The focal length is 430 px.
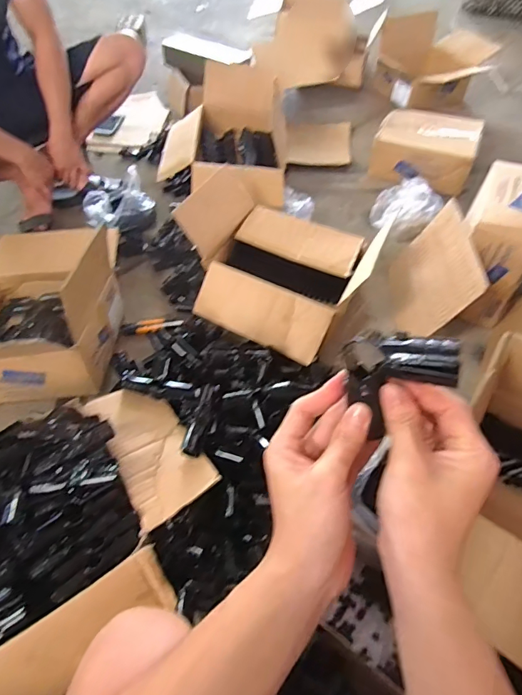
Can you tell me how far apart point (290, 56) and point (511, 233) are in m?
1.497

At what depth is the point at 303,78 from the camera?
183.4 cm

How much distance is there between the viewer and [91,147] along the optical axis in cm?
159.2

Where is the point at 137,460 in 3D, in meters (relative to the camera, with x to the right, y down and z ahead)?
(-0.210, 0.189, 0.737)

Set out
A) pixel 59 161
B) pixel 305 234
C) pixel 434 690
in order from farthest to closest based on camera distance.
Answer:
1. pixel 59 161
2. pixel 305 234
3. pixel 434 690

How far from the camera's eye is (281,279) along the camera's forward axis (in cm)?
121.1

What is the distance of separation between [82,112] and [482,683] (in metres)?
1.536

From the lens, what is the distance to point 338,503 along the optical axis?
0.300 m

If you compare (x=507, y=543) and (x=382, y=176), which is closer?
(x=507, y=543)

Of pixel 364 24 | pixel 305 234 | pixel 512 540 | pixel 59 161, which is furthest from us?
pixel 364 24

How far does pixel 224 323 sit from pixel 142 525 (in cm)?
47.3

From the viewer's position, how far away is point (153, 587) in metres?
0.666

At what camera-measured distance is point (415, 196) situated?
1257mm

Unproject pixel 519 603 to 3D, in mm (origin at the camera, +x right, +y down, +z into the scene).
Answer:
(345, 340, 603)

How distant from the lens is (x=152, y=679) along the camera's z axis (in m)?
0.291

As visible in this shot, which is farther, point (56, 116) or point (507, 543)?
point (56, 116)

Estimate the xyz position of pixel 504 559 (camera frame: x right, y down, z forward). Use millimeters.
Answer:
(335, 290, 619)

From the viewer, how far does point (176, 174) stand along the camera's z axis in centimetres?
141.7

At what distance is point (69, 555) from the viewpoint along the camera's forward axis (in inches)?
25.07

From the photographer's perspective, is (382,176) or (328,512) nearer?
(328,512)

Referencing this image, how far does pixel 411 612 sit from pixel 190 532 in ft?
1.580

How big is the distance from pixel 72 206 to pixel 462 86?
183.6 cm

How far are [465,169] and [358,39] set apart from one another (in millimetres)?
1020
